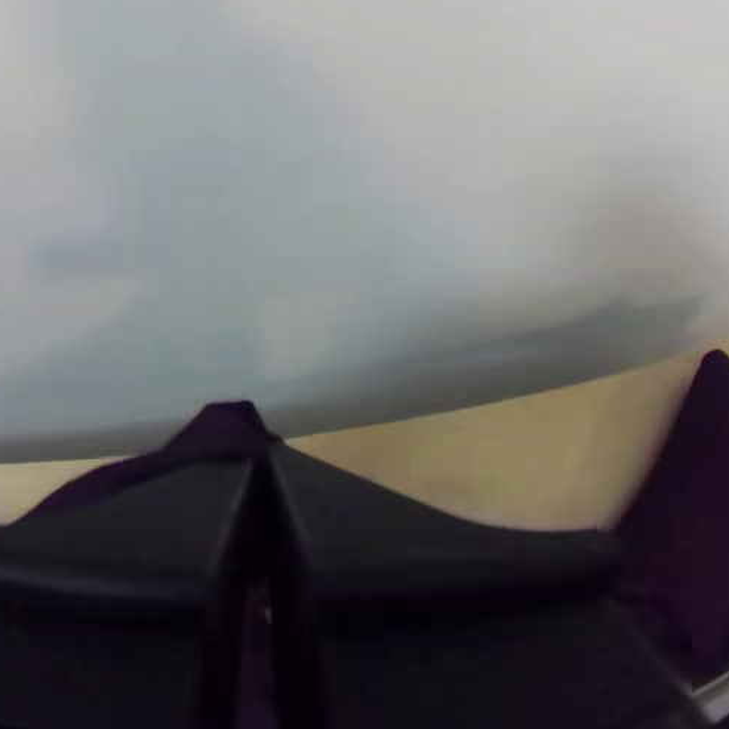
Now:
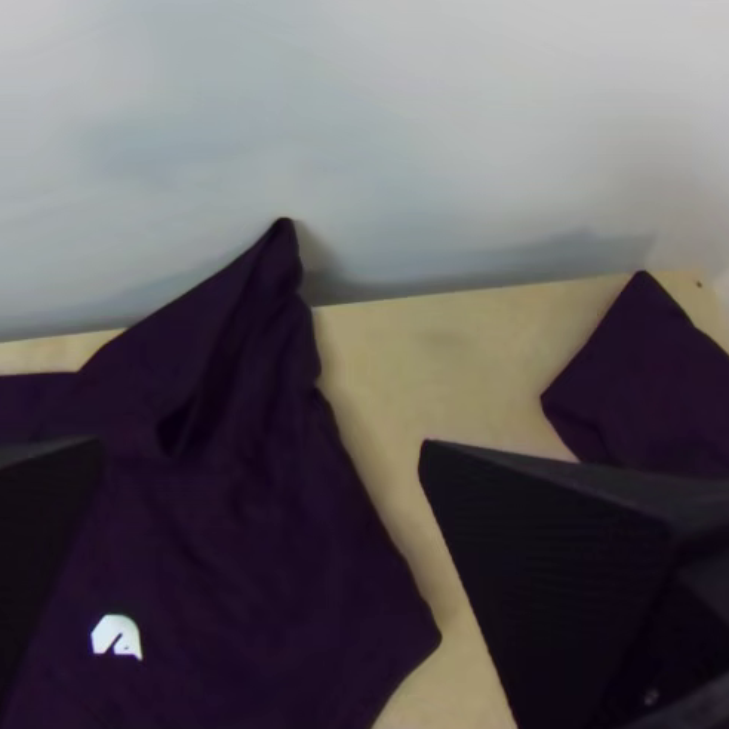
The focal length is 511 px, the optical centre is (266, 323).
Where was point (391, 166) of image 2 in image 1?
[352, 222]
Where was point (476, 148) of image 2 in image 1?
[484, 187]
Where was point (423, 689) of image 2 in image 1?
out of view
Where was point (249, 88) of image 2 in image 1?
[93, 99]
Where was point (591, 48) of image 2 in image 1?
[644, 20]
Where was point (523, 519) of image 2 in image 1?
on the gripper
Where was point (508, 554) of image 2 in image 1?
on the gripper
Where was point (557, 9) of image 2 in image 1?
out of view
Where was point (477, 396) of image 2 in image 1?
hidden
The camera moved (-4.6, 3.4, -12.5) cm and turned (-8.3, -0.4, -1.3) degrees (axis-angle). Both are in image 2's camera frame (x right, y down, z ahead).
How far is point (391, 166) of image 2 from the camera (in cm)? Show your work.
Same point in image 1: (352, 222)
Lens distortion: too large to triangulate
Estimated depth: about 33.4 cm
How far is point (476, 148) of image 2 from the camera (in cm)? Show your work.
Same point in image 1: (484, 187)
Lens distortion: too large to triangulate
Estimated depth: about 32.6 cm
